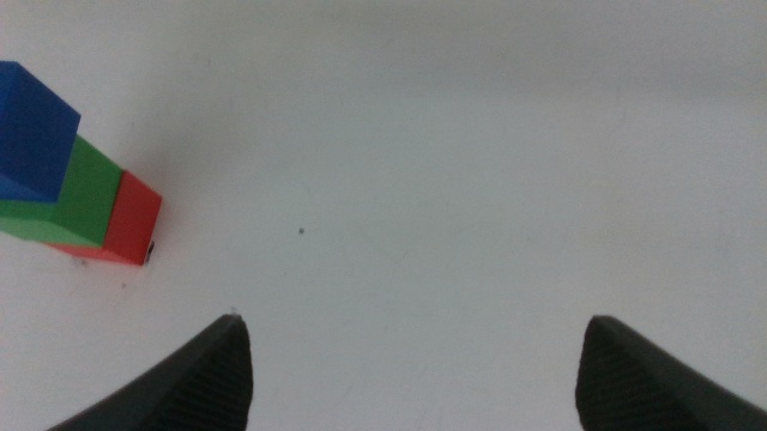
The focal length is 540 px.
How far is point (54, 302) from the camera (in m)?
0.364
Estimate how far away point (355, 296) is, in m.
0.361
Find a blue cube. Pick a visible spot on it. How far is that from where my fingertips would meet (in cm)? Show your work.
Where the fingertips would meet: pixel (409, 364), depth ≈ 11.9 cm
Blue cube: pixel (38, 119), depth ≈ 26.0 cm
Ahead = object depth − fingertip depth = 26.0 − 11.9 = 14.1 cm
Right of the fingertips ≈ -16.8 cm
Down from the fingertips ≈ -7.9 cm
Distance = √(ahead² + right² + down²) = √(14.1² + (-16.8)² + (-7.9)²) = 23.3 cm
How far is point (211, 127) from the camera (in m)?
0.409
